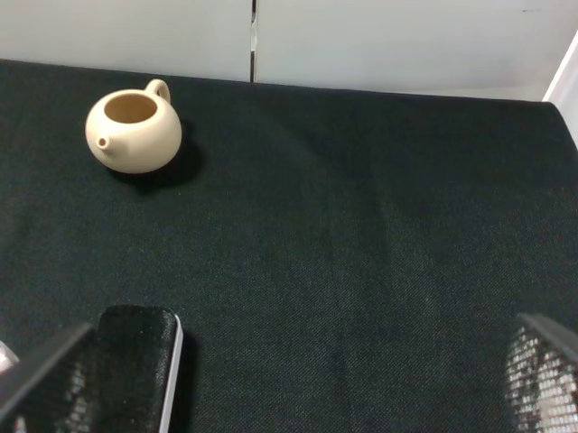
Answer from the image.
Identify the one closer to the camera: the cream teapot or the board eraser.
Answer: The board eraser.
Does the width of the cream teapot exceed 5 cm? True or false?
Answer: True.
How far is the board eraser at pixel x=130, y=364 to the cream teapot at pixel x=134, y=132? Use centimeters.
Answer: About 21.1 cm.
